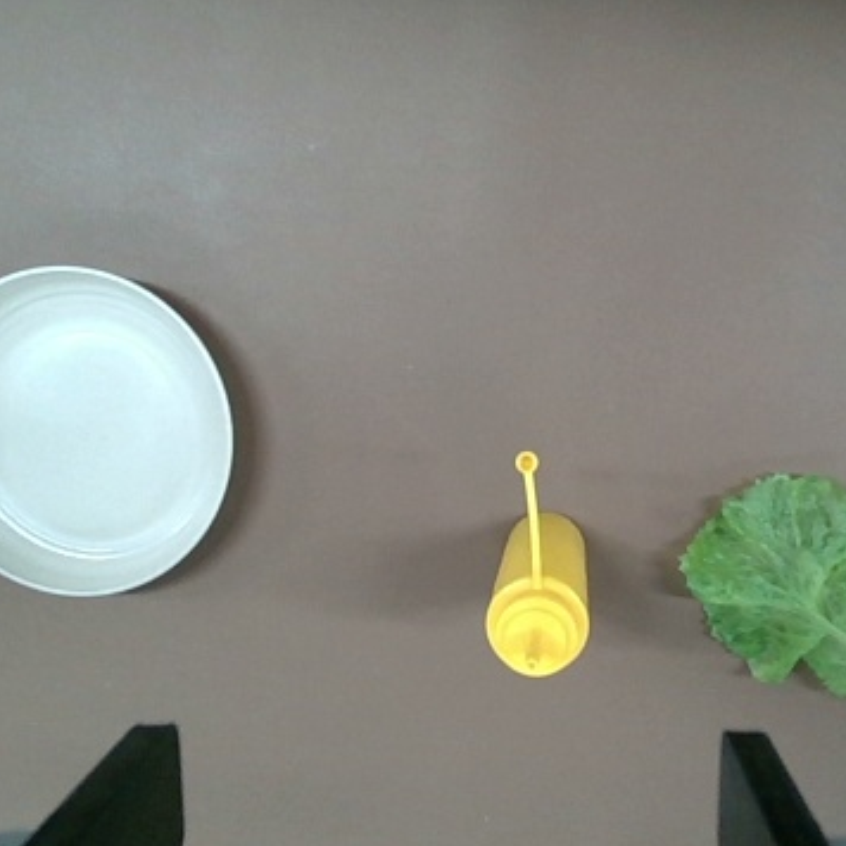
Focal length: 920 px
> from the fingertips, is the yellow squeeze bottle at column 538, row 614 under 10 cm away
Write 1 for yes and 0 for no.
0
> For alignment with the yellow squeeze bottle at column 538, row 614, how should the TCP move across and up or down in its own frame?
0.021 m right, 0.057 m down
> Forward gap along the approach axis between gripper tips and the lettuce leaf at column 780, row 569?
0.367 m
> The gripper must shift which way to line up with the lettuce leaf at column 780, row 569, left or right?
Right
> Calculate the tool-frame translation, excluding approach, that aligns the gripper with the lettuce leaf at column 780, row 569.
0.167 m right, 0.072 m down
